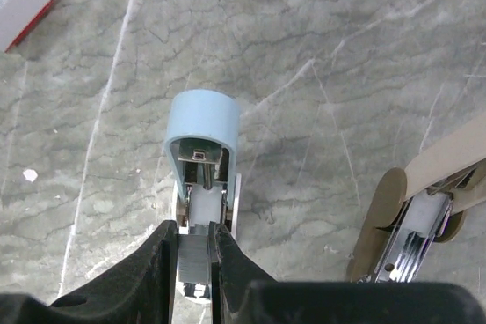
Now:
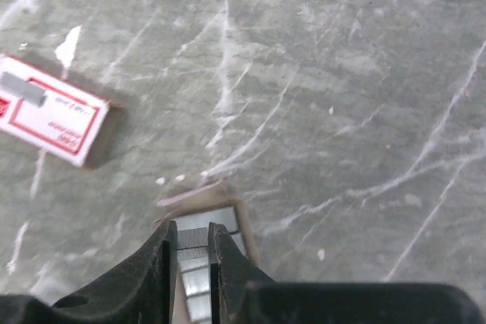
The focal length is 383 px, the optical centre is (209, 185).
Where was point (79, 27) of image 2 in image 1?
out of view
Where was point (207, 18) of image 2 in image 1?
out of view
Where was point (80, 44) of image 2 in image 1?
out of view
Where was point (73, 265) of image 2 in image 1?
out of view
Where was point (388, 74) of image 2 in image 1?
out of view
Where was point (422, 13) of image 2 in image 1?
out of view
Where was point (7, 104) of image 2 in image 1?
out of view
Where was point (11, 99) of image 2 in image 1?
out of view
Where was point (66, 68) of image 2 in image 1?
out of view
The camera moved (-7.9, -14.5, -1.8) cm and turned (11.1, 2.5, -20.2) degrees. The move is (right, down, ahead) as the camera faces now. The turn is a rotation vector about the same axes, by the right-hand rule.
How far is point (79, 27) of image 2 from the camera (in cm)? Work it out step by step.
Match in image 1: out of view, so can't triangulate
Depth ≈ 21.4 cm
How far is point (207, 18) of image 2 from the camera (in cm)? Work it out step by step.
Match in image 1: out of view, so can't triangulate
Depth ≈ 20.7 cm
